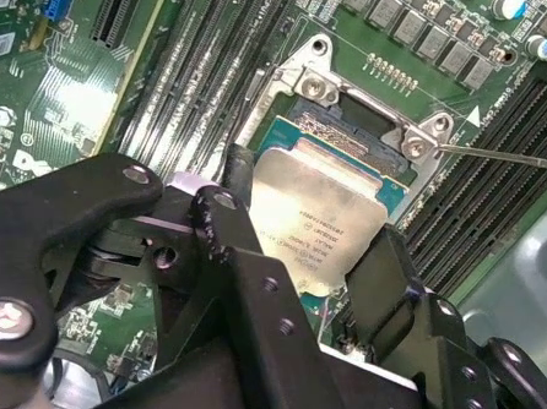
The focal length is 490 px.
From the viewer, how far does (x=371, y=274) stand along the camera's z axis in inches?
5.58

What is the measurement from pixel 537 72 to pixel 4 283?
0.618ft

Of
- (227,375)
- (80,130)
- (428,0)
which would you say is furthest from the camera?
(80,130)

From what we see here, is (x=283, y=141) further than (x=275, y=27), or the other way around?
(x=275, y=27)

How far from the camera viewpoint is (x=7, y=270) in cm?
6.6

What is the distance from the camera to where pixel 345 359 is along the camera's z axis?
8.8 cm

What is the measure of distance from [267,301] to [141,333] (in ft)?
0.584

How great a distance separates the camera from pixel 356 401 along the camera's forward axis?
0.079 meters

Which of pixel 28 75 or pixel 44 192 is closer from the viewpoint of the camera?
pixel 44 192

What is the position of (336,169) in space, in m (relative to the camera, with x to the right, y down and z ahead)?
(0.018, -0.010, 0.142)

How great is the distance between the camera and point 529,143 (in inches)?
7.63

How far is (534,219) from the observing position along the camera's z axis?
0.209 m

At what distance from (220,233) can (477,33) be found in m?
0.134

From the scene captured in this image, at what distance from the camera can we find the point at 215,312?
3.51 inches

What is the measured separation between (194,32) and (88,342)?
0.524 ft

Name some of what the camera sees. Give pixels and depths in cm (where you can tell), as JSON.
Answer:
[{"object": "cpu", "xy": [318, 225], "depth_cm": 14.4}, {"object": "thin metal lever", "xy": [526, 162]}]

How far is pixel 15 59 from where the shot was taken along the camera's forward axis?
0.184 metres

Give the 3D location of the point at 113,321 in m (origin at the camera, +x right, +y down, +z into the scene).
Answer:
(-0.079, 0.058, 0.236)
